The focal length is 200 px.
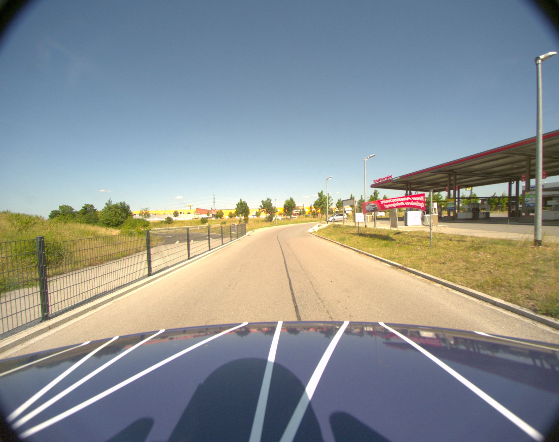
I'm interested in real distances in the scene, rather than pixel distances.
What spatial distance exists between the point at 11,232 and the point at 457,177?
142ft

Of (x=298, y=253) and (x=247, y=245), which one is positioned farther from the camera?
(x=247, y=245)

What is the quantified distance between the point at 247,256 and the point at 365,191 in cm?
943

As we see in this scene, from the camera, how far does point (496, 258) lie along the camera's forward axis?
5.32 metres

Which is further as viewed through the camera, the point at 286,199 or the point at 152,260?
the point at 286,199

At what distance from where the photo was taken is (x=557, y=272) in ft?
13.4

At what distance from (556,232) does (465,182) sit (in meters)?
22.2

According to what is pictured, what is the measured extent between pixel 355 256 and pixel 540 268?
493 cm

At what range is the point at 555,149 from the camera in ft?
51.2

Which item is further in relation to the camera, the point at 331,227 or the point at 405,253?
the point at 331,227

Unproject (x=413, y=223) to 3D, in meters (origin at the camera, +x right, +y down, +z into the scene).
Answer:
(9.44, 0.03, 13.92)

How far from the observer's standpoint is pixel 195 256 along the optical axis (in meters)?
10.3

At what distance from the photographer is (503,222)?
18.7 meters

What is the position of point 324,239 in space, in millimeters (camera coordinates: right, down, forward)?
(3336, 1234, 15030)

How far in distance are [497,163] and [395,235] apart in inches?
771

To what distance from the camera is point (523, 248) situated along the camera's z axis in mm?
5271

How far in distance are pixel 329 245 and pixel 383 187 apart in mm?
28832

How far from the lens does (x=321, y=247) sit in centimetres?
1141

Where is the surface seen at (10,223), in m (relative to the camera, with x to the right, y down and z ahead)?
(-18.36, 0.03, 13.32)

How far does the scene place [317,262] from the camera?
302 inches

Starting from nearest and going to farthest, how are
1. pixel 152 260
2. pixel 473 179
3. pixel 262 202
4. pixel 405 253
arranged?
pixel 405 253, pixel 152 260, pixel 473 179, pixel 262 202

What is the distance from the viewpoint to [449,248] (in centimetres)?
701

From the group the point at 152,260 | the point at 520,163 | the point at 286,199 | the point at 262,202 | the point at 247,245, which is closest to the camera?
the point at 152,260
